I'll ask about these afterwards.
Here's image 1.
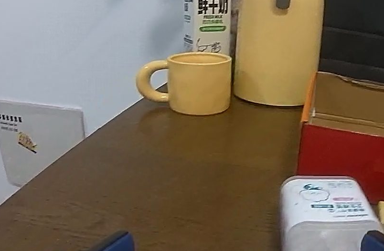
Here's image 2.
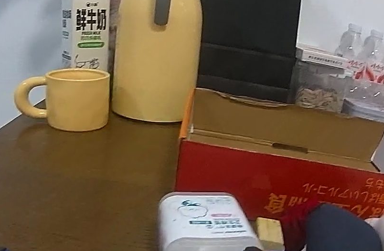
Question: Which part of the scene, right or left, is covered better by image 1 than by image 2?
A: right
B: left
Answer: B

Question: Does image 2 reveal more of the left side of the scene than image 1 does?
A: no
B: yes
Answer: A

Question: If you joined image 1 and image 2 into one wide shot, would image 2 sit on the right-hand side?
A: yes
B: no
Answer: A

